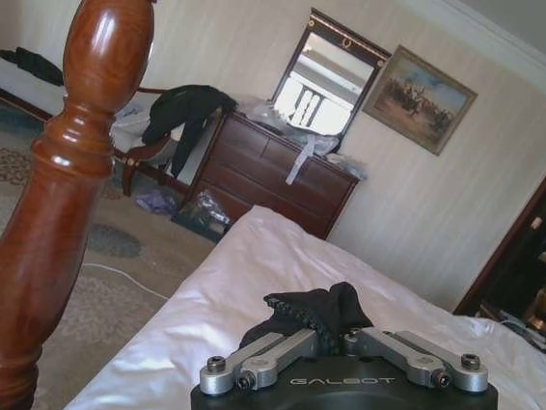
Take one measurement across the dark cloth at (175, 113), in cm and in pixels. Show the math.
Real span ~ 41.1 cm
Edges: (157, 98), (201, 135)
Apparent span = sqrt((201 - 157)**2 + (135 - 98)**2) = 57 px
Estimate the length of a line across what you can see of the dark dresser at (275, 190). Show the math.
Real span ~ 113.6 cm
Edges: (207, 153), (334, 222)
Apparent span = sqrt((334 - 207)**2 + (222 - 153)**2) = 145 px
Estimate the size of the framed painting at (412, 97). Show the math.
Real span ~ 80.9 cm
Edges: (380, 77), (457, 126)
Apparent span = sqrt((457 - 380)**2 + (126 - 77)**2) = 91 px
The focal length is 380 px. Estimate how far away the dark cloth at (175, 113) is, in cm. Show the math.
Distance = focal length * real span / apparent span = 380 * 41.1 / 57 = 274.0 cm
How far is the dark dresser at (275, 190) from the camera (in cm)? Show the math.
Distance = focal length * real span / apparent span = 380 * 113.6 / 145 = 297.7 cm
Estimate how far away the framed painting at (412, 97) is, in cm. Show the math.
Distance = focal length * real span / apparent span = 380 * 80.9 / 91 = 337.8 cm
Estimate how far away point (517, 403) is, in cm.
105.0
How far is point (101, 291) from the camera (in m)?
1.610
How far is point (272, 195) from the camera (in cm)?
302.0
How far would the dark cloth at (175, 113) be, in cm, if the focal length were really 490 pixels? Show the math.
Distance = focal length * real span / apparent span = 490 * 41.1 / 57 = 353.3 cm
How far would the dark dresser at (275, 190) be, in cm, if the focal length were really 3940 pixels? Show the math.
Distance = focal length * real span / apparent span = 3940 * 113.6 / 145 = 3086.8 cm
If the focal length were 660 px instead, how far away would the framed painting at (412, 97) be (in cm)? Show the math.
Distance = focal length * real span / apparent span = 660 * 80.9 / 91 = 586.7 cm
